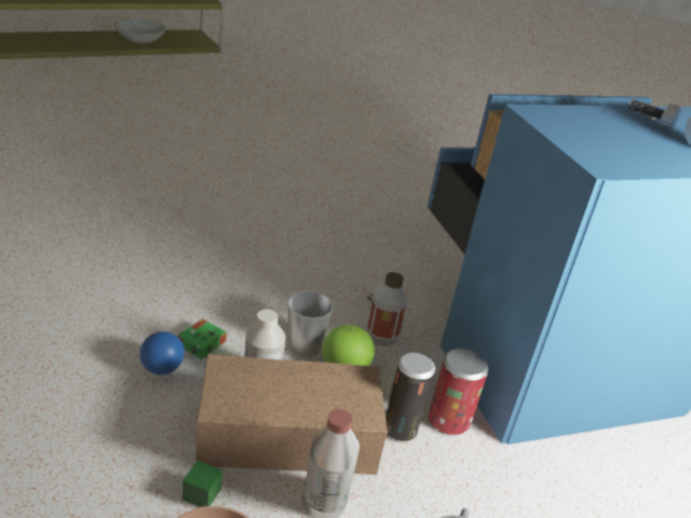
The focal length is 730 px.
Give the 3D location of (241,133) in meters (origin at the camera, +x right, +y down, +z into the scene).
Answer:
(-0.273, -0.330, 1.916)

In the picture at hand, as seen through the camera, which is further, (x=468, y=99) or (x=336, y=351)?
(x=468, y=99)

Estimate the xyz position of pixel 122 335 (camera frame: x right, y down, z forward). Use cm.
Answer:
(-36.4, 12.4, 119.3)

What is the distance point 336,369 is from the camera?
1.07m

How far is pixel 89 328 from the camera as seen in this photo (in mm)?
1195

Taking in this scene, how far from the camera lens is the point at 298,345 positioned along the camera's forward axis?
119.5cm

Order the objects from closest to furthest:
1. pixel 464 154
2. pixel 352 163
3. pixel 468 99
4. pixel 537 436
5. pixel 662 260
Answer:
1. pixel 662 260
2. pixel 537 436
3. pixel 464 154
4. pixel 352 163
5. pixel 468 99

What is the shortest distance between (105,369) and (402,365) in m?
0.46

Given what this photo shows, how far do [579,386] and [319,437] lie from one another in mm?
418

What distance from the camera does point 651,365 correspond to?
1104mm

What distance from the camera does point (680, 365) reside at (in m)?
1.13

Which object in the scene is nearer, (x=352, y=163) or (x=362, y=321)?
(x=362, y=321)

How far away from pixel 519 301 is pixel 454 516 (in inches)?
12.44

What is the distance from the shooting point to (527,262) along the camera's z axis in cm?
101.1

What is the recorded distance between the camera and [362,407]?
100.8 centimetres

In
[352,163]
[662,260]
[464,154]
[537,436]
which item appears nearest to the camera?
[662,260]

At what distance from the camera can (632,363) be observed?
1085 millimetres

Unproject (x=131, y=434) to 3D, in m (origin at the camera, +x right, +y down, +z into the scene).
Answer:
(-0.300, 0.245, 1.022)

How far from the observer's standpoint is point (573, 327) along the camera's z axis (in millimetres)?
997

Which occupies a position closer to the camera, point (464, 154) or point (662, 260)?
point (662, 260)

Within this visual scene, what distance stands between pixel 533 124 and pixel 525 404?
39.9 centimetres

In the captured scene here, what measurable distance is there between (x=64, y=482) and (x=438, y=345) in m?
0.64

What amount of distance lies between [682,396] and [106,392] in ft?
2.97
